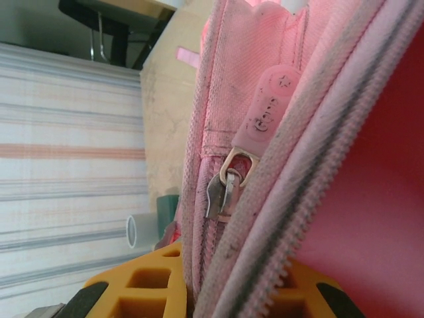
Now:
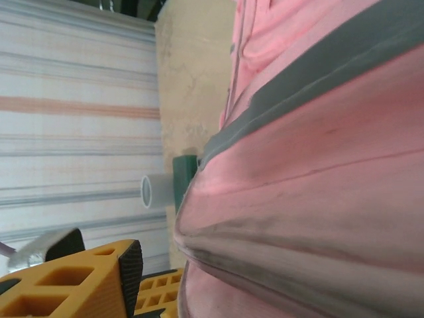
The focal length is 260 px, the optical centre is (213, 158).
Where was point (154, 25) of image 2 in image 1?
[140, 73]
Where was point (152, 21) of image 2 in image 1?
[138, 70]
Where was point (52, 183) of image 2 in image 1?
[38, 227]
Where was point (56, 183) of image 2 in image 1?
[42, 226]
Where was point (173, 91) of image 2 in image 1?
[157, 134]
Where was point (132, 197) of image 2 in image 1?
[117, 237]
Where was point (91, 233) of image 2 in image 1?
[75, 276]
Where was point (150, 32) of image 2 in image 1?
[137, 80]
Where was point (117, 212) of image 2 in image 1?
[103, 253]
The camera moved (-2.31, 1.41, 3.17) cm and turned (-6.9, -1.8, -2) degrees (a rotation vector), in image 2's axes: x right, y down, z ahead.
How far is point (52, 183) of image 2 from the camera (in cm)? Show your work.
Match in image 1: (38, 227)
Lens distortion: small
With the camera's turn undone = (38, 227) rotated by (6.9, 1.8, 2) degrees = (52, 188)
Disparity in y = 188 − 183 = 5 px, too small to triangulate
Depth ≈ 58.8 cm
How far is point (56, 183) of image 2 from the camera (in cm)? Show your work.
Match in image 1: (42, 226)
Lens distortion: small
With the camera's turn undone = (42, 226) rotated by (6.9, 1.8, 2) degrees = (55, 187)
Disparity in y = 187 − 183 = 4 px, too small to triangulate
Depth ≈ 59.2 cm
